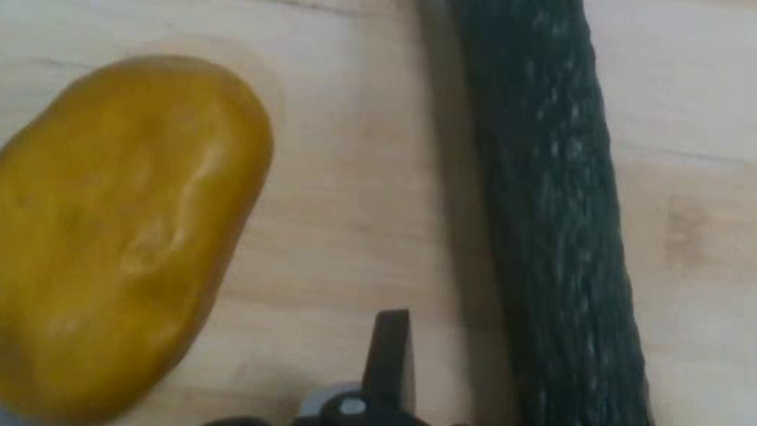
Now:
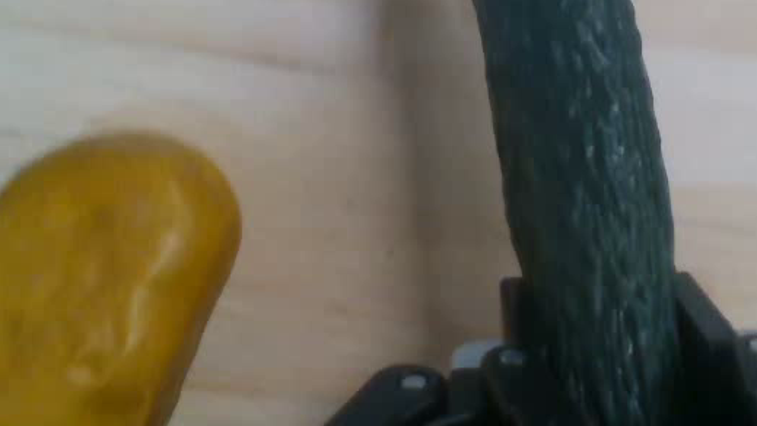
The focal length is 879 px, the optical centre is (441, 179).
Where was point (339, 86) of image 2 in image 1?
[357, 28]
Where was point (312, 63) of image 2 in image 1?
[333, 6]
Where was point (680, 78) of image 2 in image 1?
[676, 26]
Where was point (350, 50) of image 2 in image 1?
out of view
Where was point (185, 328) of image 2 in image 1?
[225, 230]
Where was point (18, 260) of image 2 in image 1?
[74, 161]
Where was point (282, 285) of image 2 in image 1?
[306, 207]
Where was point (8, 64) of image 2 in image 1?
[47, 2]
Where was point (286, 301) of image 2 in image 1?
[310, 222]
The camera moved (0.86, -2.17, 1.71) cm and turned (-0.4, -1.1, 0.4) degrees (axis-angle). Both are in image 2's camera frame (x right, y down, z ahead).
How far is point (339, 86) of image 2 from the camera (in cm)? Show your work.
Match in image 1: (357, 28)
Lens distortion: small
Without the rotation = (357, 28) rotated by (0.4, 1.1, -0.4) degrees = (373, 22)
Shift in y = 22 - 86 = -64 px
Pixels from centre = 22 - 179 = -157 px
Depth = (focal length · move down - pixels from centre · move ahead) / shift = (879 · (-2.17) - (-157) · 1.71) / (-64) = (-1907.43 - (-268.47)) / (-64) = -1638.96 / (-64) = 25.6 cm
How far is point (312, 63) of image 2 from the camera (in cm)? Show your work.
Match in image 1: (333, 6)
Lens distortion: small
Without the rotation = (333, 6) rotated by (0.4, 1.1, -0.4) degrees = (349, 1)
Shift in y = 1 - 63 = -62 px
Pixels from centre = 1 - 179 = -178 px
Depth = (focal length · move down - pixels from centre · move ahead) / shift = (879 · (-2.17) - (-178) · 1.71) / (-62) = (-1907.43 - (-304.38)) / (-62) = -1603.05 / (-62) = 25.9 cm
